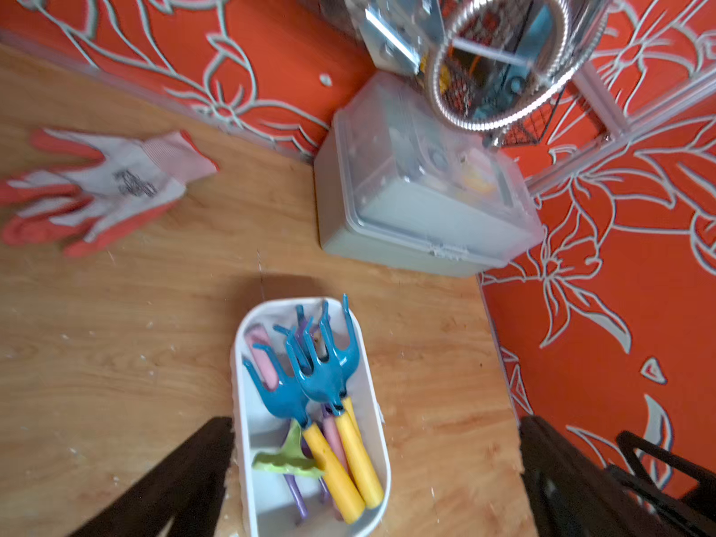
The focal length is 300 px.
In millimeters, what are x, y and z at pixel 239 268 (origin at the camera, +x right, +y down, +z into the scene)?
(-161, 0, 421)

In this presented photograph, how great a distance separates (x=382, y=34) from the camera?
0.756 ft

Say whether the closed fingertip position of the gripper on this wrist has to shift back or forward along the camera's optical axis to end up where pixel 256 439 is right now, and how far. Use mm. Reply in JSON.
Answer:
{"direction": "forward", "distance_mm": 259}

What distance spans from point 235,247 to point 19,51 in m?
0.314

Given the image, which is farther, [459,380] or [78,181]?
[459,380]

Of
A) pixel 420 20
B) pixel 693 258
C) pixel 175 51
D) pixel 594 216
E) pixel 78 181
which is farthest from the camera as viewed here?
pixel 594 216

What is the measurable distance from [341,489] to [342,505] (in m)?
0.014

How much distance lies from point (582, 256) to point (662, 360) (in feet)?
0.745

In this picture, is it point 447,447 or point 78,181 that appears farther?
point 447,447

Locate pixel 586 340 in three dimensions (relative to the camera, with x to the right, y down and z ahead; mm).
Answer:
(488, 144, 622)

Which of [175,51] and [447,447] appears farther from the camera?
[447,447]

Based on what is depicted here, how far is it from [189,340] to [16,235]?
17.5 cm

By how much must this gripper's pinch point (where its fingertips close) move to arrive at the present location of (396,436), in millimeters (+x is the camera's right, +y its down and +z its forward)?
(56, 194, 370)

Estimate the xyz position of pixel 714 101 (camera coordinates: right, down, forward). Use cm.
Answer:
(65.5, -28.6, 50.8)

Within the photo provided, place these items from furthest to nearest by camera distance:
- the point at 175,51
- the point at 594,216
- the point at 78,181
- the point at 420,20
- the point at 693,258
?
1. the point at 594,216
2. the point at 693,258
3. the point at 175,51
4. the point at 78,181
5. the point at 420,20

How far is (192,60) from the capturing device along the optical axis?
434 millimetres

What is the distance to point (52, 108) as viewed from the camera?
14.33 inches

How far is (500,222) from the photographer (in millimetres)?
505

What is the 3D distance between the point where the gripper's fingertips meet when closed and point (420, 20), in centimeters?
26.8

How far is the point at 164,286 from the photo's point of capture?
0.361 m

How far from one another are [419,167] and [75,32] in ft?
1.526

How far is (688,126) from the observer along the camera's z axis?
0.532 m

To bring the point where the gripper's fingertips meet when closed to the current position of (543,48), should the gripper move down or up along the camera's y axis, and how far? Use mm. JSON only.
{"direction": "up", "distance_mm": 263}

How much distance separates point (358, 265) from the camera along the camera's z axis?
0.552 metres

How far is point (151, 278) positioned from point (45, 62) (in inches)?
11.15

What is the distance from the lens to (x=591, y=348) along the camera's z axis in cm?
61.3

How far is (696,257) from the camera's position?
19.83 inches
